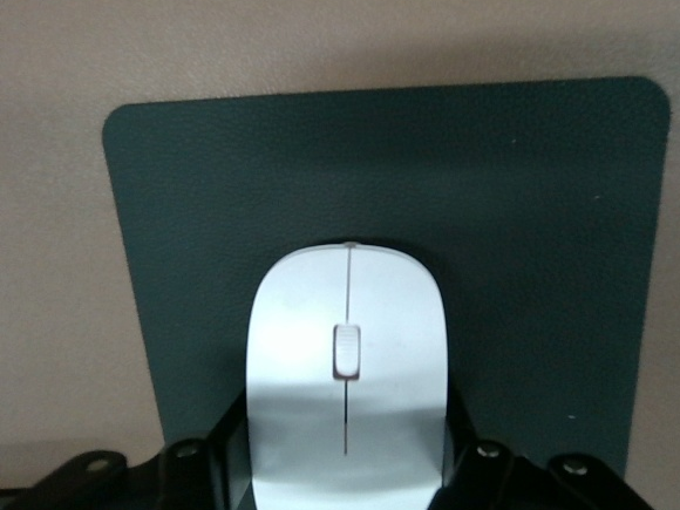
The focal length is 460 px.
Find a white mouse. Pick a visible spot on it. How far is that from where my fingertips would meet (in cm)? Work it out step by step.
Where the fingertips would meet: pixel (350, 421), depth ≈ 16.4 cm
White mouse: pixel (347, 353), depth ≈ 12.2 cm
Forward = object depth - fingertip depth = 12.2 - 16.4 = -4.2 cm
Right of the fingertips ≈ 0.2 cm
Down from the fingertips ≈ -3.5 cm
Straight-line distance = √(forward² + right² + down²) = √((-4.2)² + 0.2² + (-3.5)²) = 5.5 cm
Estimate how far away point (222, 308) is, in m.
0.145
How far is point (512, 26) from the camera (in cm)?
11.9
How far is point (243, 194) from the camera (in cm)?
13.4
